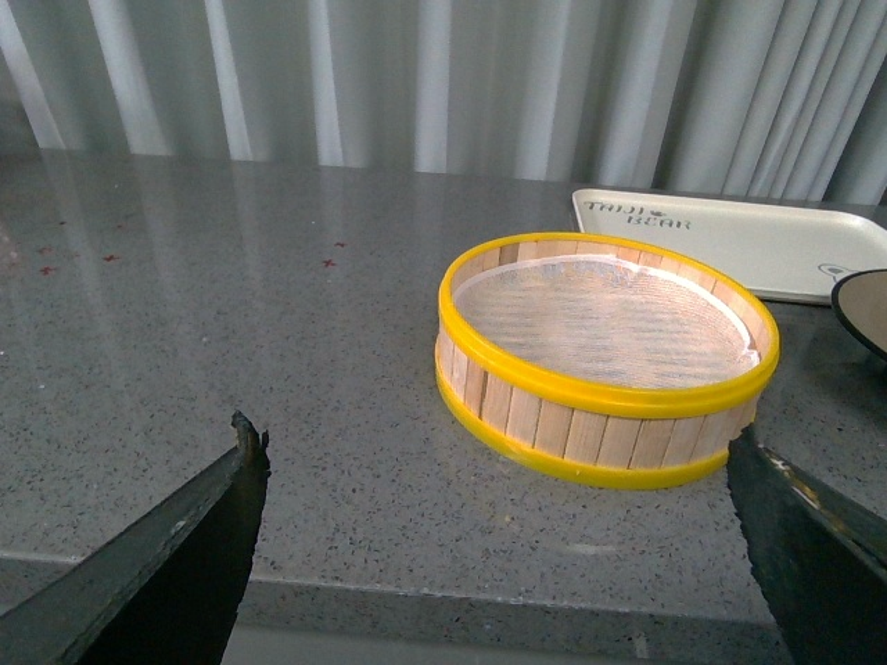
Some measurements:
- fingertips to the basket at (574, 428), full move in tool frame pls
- 2.4 in to the right; 4.7 in down; 6.1 in forward
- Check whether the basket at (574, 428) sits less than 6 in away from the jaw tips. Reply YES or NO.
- NO
